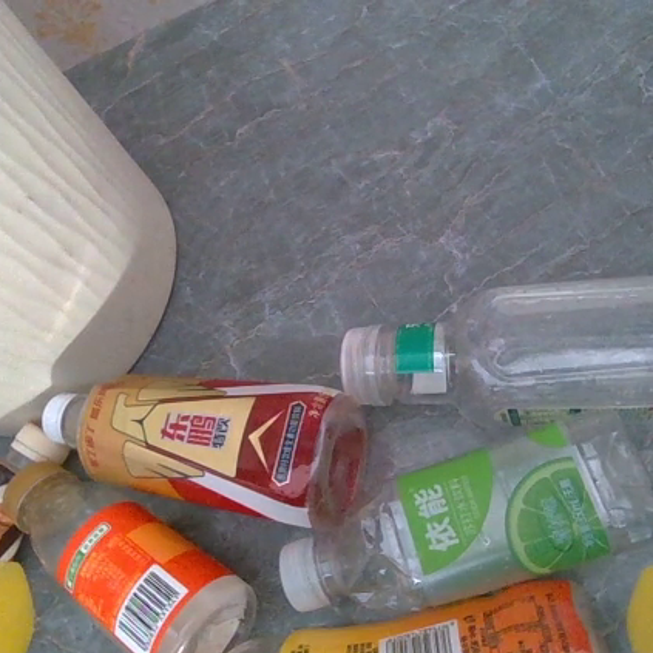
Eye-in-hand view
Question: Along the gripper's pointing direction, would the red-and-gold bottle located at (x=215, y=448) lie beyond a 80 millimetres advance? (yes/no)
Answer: yes

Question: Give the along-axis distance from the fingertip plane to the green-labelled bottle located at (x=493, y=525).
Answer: About 11.8 centimetres, forward only.

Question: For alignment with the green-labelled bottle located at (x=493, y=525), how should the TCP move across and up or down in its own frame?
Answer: Go 6.5 centimetres right and 8.9 centimetres down.

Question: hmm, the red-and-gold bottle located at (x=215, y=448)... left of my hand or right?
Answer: I'd say left.

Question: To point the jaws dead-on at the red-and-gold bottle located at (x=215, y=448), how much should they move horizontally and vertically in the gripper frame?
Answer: Go 5.3 centimetres left and 8.5 centimetres down.

